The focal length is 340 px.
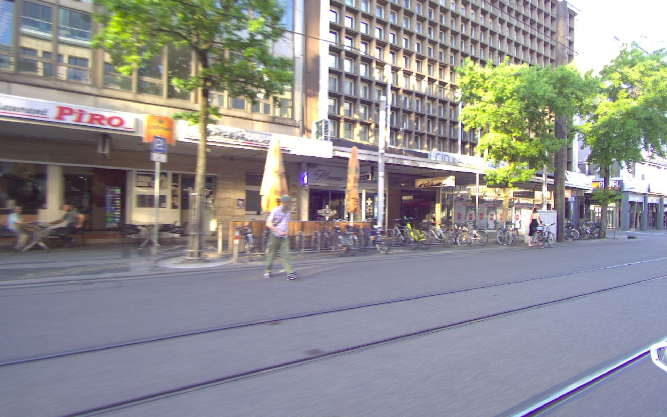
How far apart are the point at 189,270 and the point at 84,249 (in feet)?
14.3

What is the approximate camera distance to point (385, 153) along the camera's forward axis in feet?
47.5

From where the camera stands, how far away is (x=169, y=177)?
12581 mm

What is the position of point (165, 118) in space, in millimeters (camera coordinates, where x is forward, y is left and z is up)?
(9929, 4963, 2578)

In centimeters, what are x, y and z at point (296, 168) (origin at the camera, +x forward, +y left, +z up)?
(1523, 174, 182)

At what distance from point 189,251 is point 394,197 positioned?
16656 millimetres

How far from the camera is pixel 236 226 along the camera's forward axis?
897cm

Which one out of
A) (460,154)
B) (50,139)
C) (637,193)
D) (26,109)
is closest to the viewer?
(26,109)

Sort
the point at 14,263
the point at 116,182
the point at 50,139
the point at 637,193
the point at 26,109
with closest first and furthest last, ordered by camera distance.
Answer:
the point at 14,263 → the point at 26,109 → the point at 50,139 → the point at 116,182 → the point at 637,193

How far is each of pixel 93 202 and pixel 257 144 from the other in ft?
32.9

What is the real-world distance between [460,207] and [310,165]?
36.8ft

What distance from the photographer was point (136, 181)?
11.9 meters

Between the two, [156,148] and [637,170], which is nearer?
[156,148]

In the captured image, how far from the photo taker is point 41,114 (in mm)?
8478

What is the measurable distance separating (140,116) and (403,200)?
16.8 m

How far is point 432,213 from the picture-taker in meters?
21.2

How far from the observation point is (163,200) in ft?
40.6

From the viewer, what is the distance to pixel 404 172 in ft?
62.6

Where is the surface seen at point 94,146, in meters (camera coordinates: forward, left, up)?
(11.29, 7.98, 2.05)

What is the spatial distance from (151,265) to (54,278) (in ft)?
5.92

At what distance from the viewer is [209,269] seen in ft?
25.7

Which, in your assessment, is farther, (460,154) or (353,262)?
(460,154)

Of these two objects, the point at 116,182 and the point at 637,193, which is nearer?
the point at 116,182
